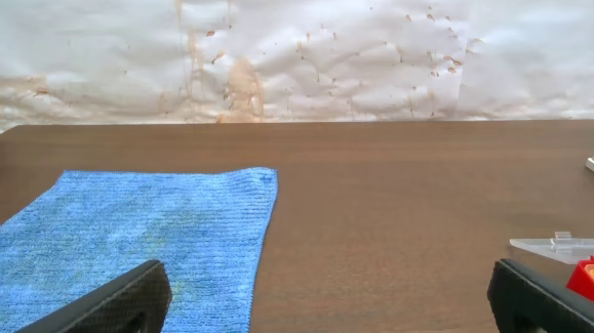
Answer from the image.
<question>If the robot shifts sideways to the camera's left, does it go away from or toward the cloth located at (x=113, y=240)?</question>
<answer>Toward</answer>
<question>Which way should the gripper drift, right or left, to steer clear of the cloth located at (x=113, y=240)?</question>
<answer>Right</answer>
